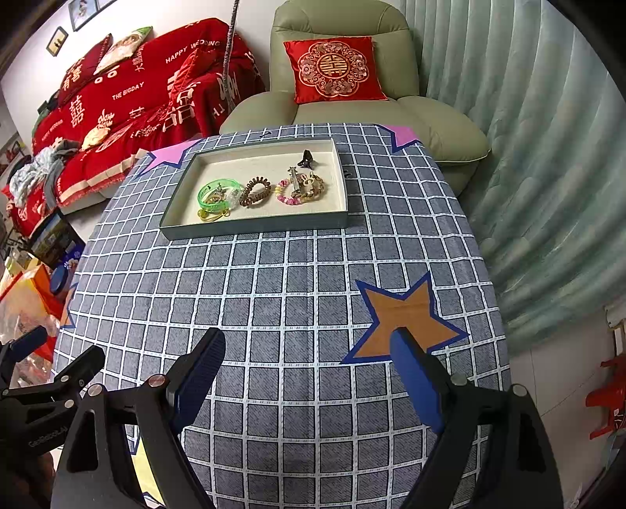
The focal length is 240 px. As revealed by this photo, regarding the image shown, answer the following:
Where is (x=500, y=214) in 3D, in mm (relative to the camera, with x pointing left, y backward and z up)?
(-698, -642, 190)

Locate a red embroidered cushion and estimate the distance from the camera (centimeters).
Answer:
[332,69], 77.0 centimeters

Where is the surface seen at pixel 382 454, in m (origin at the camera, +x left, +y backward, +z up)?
(-0.081, -0.191, -0.199)

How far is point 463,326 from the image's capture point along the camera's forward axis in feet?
0.842

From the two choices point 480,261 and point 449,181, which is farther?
point 449,181

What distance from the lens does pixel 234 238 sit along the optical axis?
34.7 cm

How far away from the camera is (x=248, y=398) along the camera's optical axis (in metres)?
0.233

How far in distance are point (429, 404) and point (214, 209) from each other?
0.379 metres

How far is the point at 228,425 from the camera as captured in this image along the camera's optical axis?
216 mm

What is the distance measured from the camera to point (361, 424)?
0.212 metres

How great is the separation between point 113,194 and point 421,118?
1680 millimetres

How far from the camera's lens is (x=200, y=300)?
0.297 metres

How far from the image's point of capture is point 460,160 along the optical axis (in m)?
0.646

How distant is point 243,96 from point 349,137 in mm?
938

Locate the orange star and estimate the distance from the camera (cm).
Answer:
[405,319], 27.0 cm

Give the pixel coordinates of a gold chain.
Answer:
[213, 215]

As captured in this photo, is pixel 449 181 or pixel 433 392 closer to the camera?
pixel 433 392

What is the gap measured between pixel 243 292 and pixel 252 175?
0.234 metres

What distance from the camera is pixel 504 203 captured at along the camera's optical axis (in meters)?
0.624
